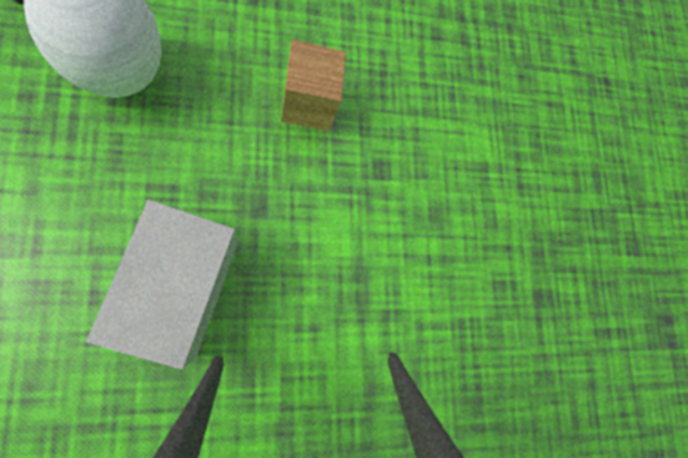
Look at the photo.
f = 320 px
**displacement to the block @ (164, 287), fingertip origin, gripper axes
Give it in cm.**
6.3 centimetres to the left / 2.7 centimetres up / 1.8 centimetres forward

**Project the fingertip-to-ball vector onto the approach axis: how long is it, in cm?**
Approximately 6.1 centimetres

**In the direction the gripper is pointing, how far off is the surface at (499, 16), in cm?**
Approximately 18.7 centimetres

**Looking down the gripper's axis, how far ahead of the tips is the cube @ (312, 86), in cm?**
Approximately 8.8 centimetres

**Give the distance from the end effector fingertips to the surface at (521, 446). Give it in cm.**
Approximately 16.0 centimetres

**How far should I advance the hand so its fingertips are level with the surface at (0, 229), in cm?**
Approximately 5.2 centimetres

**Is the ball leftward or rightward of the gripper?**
Left

